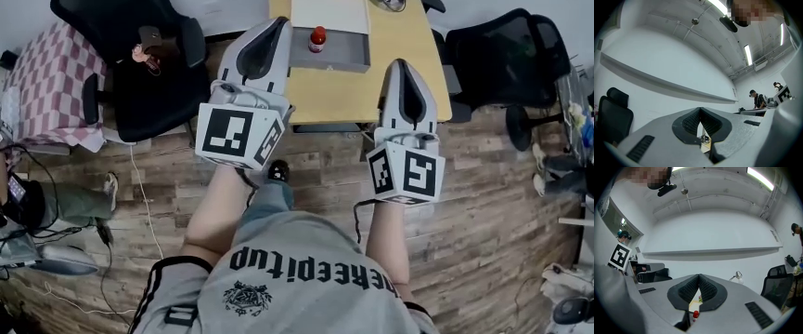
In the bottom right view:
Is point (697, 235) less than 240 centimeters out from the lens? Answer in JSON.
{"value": true}
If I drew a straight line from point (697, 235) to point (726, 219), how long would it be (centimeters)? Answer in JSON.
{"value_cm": 98.1}
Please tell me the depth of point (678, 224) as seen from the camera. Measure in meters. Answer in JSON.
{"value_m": 1.267}
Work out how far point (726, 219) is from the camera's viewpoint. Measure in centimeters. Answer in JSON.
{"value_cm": 112.2}
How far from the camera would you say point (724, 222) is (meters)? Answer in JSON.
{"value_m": 1.062}
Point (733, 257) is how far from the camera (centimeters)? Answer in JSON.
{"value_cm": 84.6}
